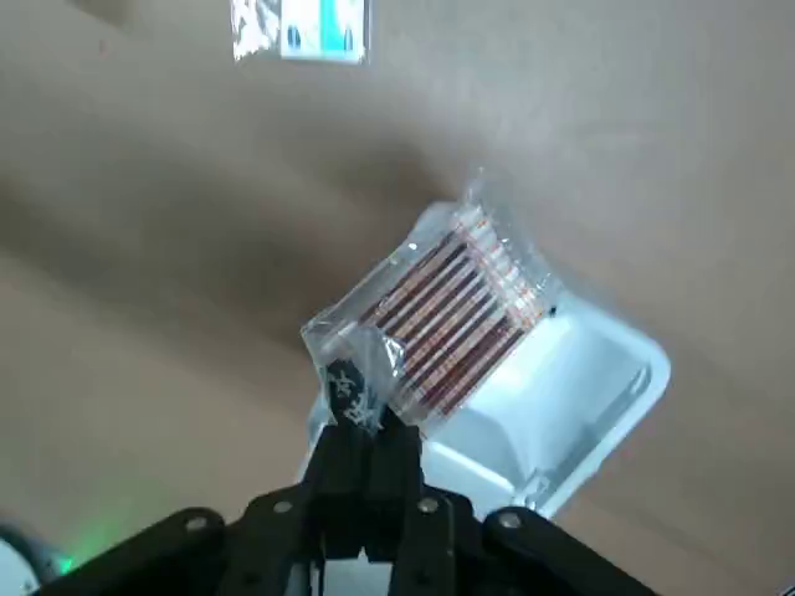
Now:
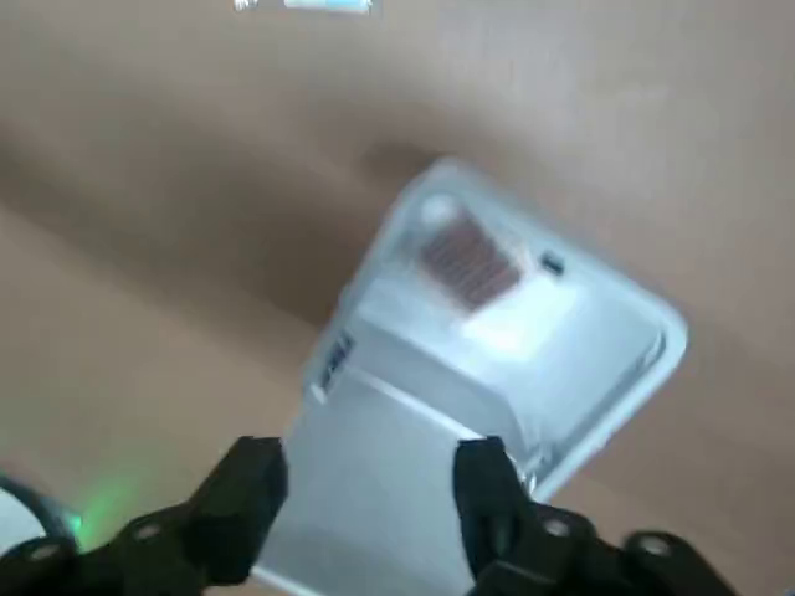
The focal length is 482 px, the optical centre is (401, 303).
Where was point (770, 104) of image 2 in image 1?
[703, 207]
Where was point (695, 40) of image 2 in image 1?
[641, 155]
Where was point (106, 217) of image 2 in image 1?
[107, 294]
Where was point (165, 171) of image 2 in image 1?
[170, 254]
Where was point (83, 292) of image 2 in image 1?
[79, 364]
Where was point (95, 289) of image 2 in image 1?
[91, 361]
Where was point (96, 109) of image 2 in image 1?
[105, 197]
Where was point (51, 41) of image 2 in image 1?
[66, 137]
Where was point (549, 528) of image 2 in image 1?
on the gripper
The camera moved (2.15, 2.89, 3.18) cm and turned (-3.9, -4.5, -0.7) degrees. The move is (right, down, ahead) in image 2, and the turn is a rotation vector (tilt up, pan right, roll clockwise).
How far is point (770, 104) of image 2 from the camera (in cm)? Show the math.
In image 1: (703, 207)
Lens distortion: small
With the camera's turn undone = (703, 207) rotated by (3.9, 4.5, 0.7) degrees = (766, 170)
Disparity in y = 170 - 104 = 66 px
Pixels from centre = 170 - 303 = -133 px
Depth = (focal length * move down - pixels from centre * move ahead) / disparity = (482 * 2.89 - (-133) * 3.18) / 66 = (1392.98 - (-422.94)) / 66 = 1815.92 / 66 = 27.5 cm
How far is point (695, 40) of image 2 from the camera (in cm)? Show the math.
In image 1: (641, 155)
Lens distortion: small
With the camera's turn undone = (641, 155) rotated by (3.9, 4.5, 0.7) degrees = (699, 114)
Disparity in y = 114 - 40 = 74 px
Pixels from centre = 114 - 303 = -189 px
Depth = (focal length * move down - pixels from centre * move ahead) / disparity = (482 * 2.89 - (-189) * 3.18) / 74 = (1392.98 - (-601.02)) / 74 = 1994 / 74 = 26.9 cm
